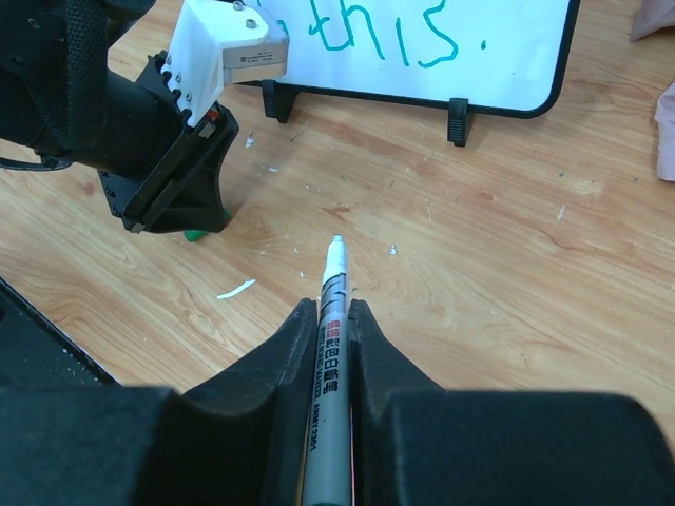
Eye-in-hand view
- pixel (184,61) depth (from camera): 0.262 m
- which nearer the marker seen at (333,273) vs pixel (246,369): pixel (246,369)
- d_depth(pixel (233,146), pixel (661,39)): 0.090 m
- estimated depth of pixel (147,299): 0.380 m
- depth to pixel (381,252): 0.330 m
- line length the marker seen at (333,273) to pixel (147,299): 0.270 m
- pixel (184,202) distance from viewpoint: 0.326 m
